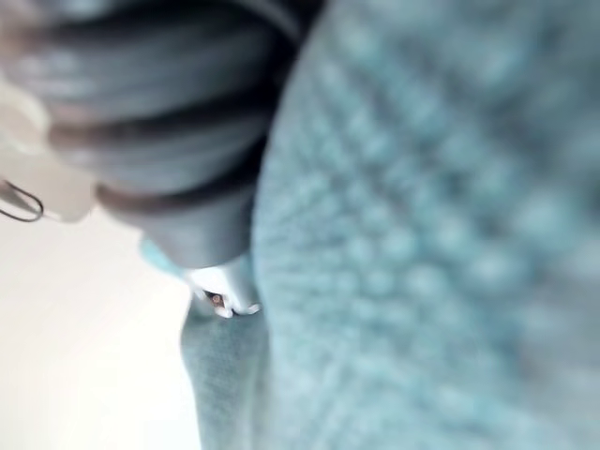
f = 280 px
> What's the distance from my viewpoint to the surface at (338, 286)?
~1.8 in
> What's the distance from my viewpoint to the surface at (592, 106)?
~1.7 in
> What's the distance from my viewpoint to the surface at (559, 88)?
~2.4 in
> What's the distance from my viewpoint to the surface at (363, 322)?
~1.7 in
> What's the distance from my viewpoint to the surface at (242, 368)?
~3.5 in
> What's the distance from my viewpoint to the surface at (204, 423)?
~3.9 in
